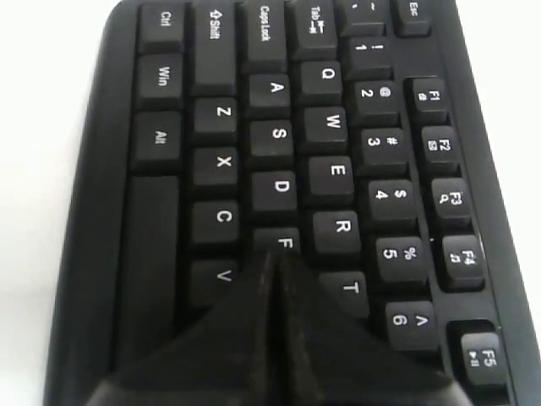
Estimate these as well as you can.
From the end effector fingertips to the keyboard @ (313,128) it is 5.9 cm.
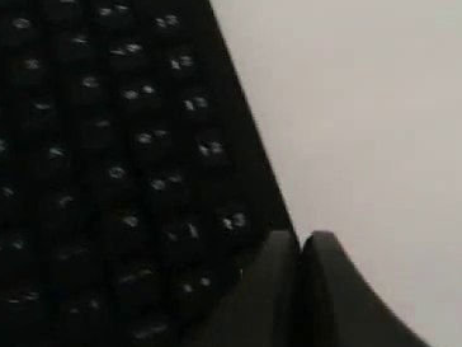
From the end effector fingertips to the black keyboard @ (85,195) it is 13.2 cm.
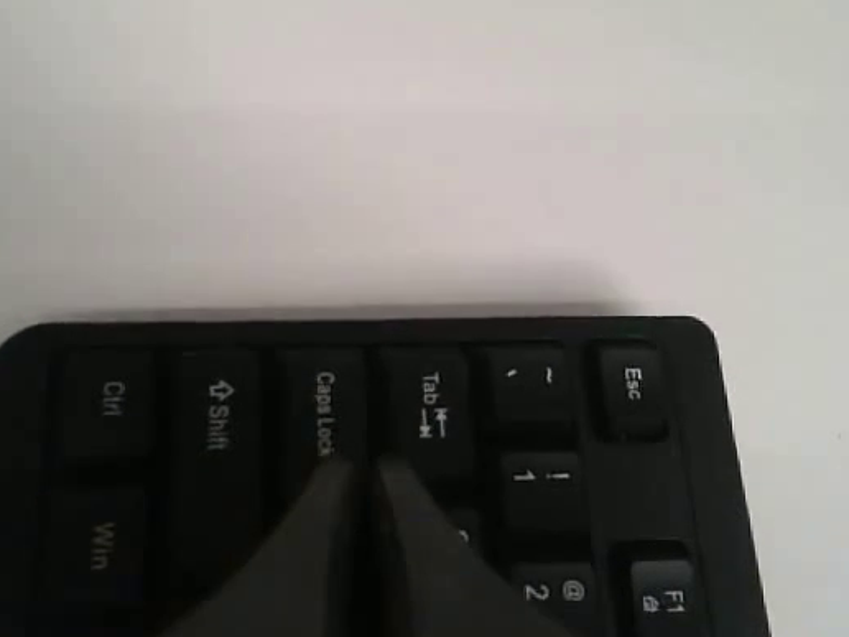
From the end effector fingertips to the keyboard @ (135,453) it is 4.5 cm.
